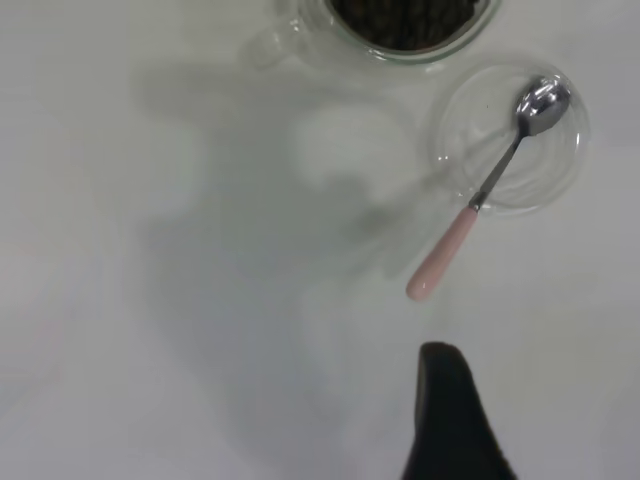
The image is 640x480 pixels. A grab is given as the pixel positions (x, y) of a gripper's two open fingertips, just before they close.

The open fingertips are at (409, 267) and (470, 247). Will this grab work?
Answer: No

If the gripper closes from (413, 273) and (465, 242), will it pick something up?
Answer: No

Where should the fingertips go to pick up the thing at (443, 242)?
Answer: [[414, 240], [464, 273]]

